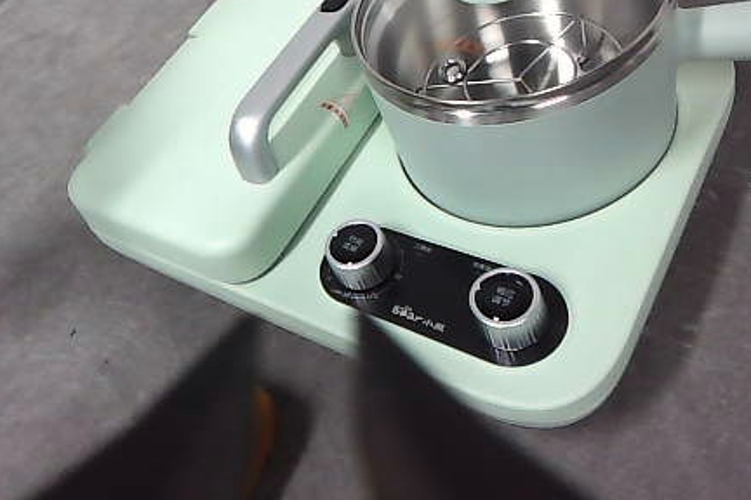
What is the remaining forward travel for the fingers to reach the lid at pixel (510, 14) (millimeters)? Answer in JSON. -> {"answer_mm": 279}
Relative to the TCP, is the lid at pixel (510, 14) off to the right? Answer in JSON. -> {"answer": true}
